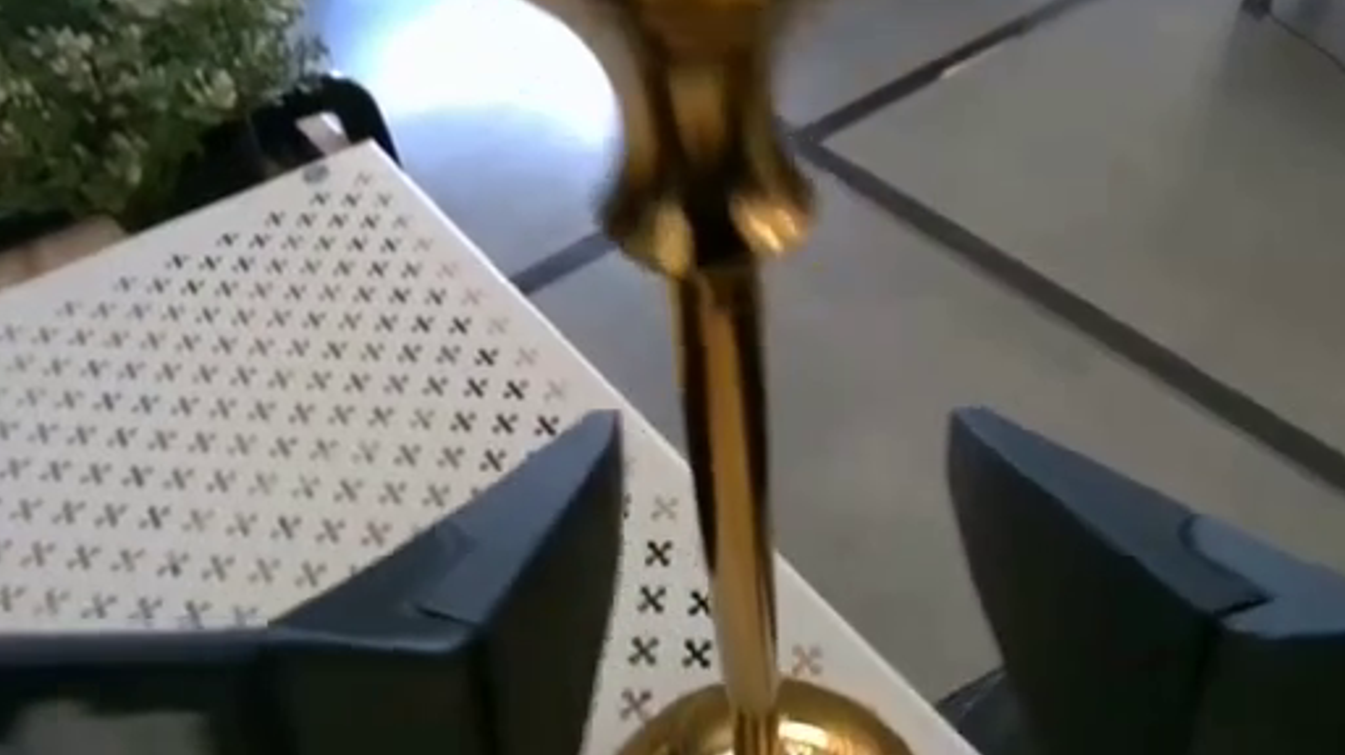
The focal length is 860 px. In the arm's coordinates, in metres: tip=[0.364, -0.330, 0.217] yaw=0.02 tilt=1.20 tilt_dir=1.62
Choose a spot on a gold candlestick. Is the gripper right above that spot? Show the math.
Gold candlestick: pixel (709, 292)
Going straight down, the gripper lands at: (806, 696)
Error right in the picture ~ -0.008 m
Error up in the picture ~ -0.021 m (as if seen from straight overhead; perspective puts the point's pixel above the landing spot)
Picture right, in the arm's axes = (cos(yaw), sin(yaw)) = (cos(0.02), sin(0.02)) = (1.000, 0.020)
Picture up, in the arm's axes = (-sin(yaw), cos(yaw)) = (-0.020, 1.000)
Move = error right * picture right + error up * picture up = -0.008 * (1.000, 0.020) + (-0.021) * (-0.020, 1.000) = (-0.008, -0.021) m
Target = tip + move = (0.364, -0.330) + (-0.008, -0.021) = (0.356, -0.351) m
Length of the move = sqrt((-0.008)**2 + (-0.021)**2) = 0.022 m
Lined up (within 0.02 m)? 0.022 >= 0.02, so no
